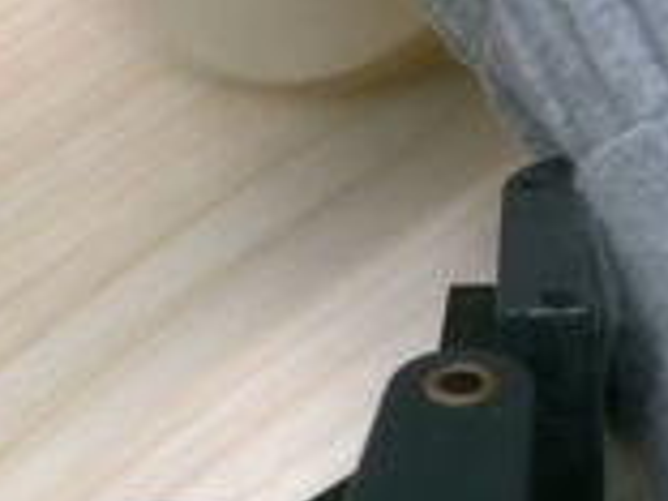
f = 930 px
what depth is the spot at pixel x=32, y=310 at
0.179m
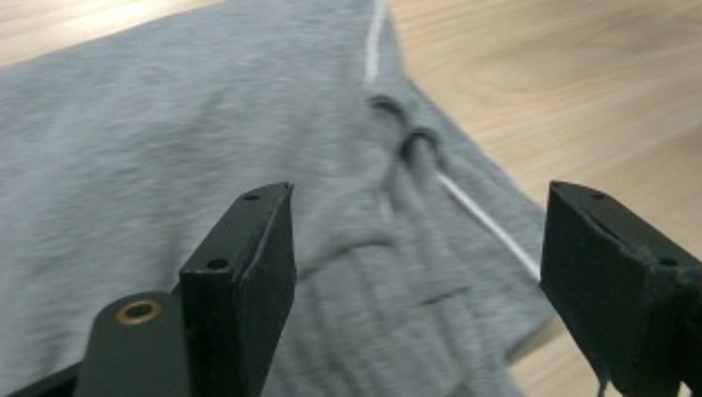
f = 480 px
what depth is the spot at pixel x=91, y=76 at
0.170m
